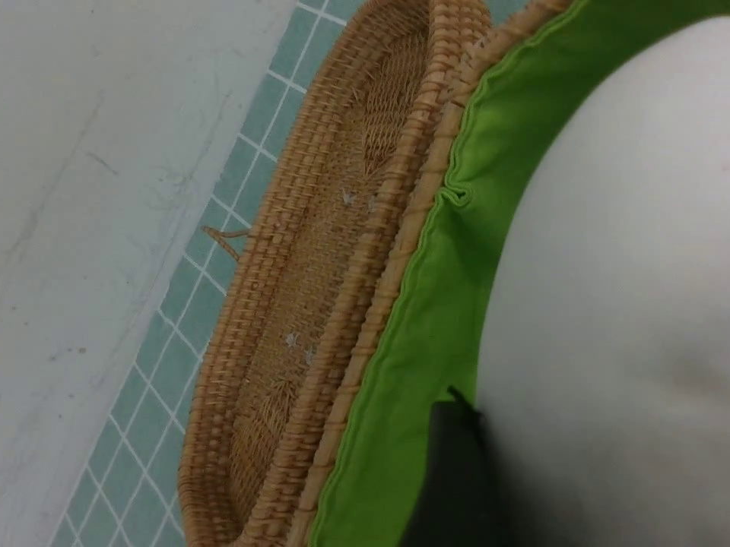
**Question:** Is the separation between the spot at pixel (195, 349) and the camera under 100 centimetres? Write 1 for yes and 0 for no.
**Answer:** 1

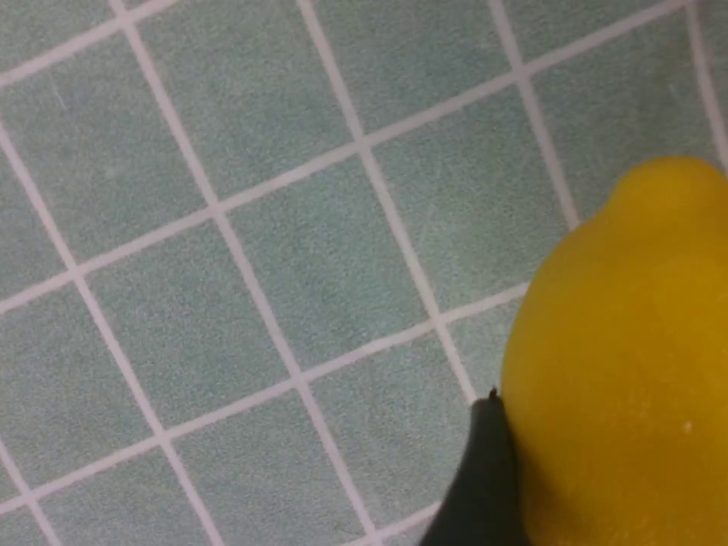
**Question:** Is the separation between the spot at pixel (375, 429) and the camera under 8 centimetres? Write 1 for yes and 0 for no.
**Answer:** 0

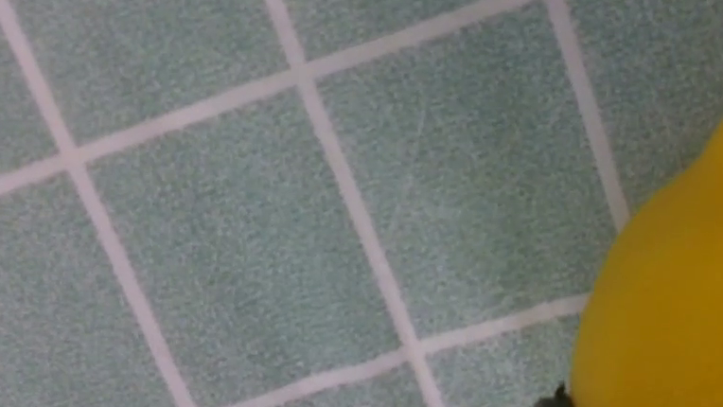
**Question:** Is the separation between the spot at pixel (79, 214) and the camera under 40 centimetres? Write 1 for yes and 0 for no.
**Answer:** 1

